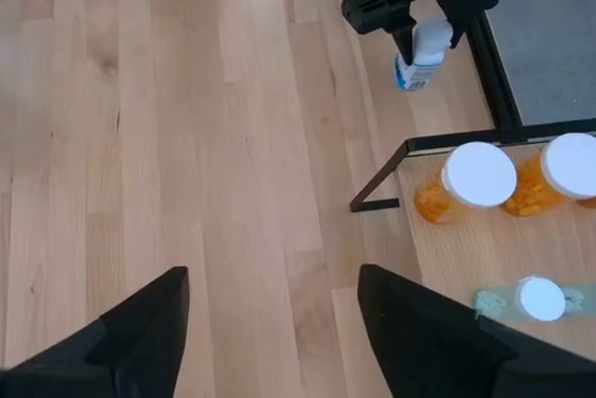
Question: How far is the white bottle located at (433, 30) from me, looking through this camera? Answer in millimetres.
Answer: 420 millimetres.

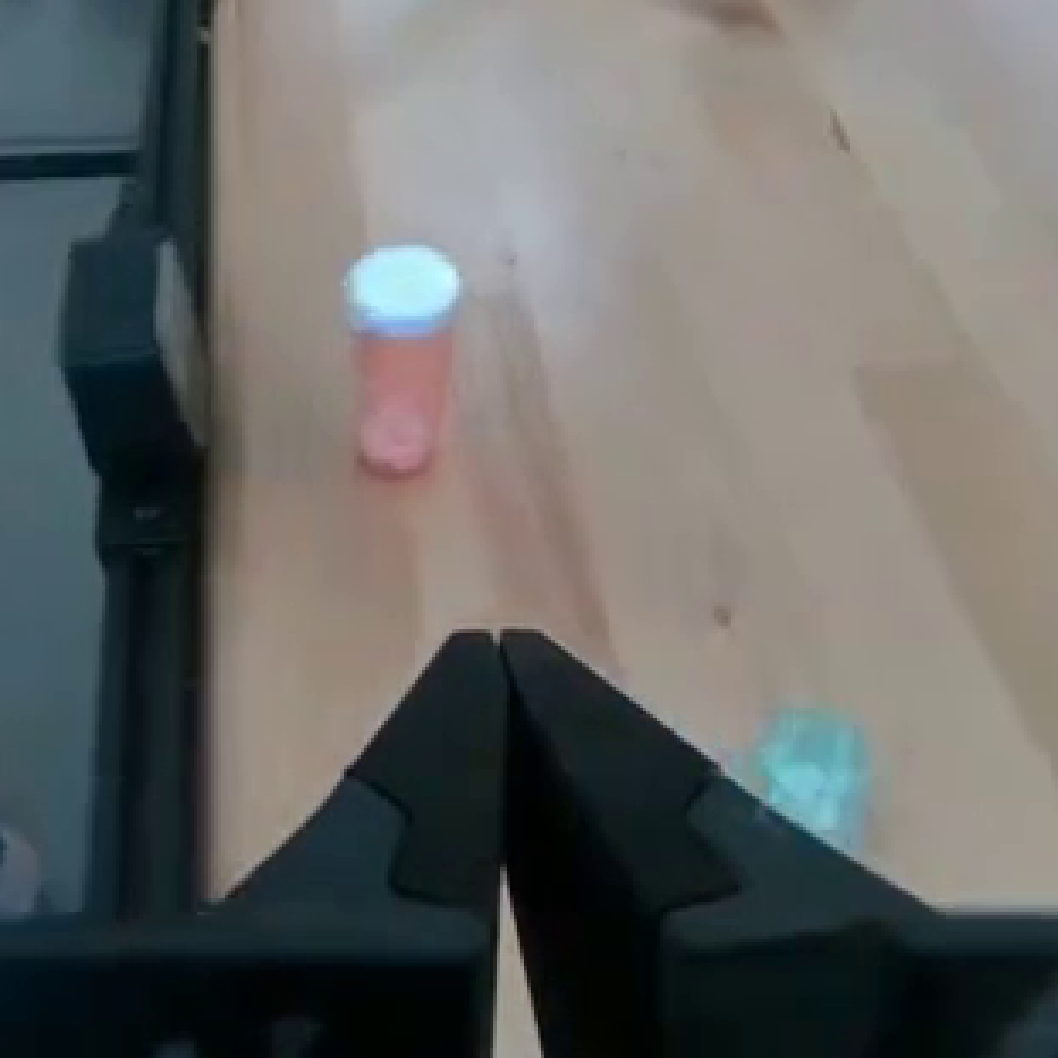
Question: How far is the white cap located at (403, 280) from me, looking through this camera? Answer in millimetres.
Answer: 263 millimetres.

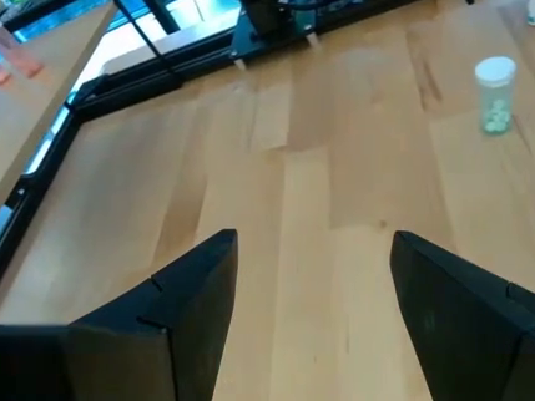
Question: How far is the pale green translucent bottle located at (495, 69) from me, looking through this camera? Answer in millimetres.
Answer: 295 millimetres.

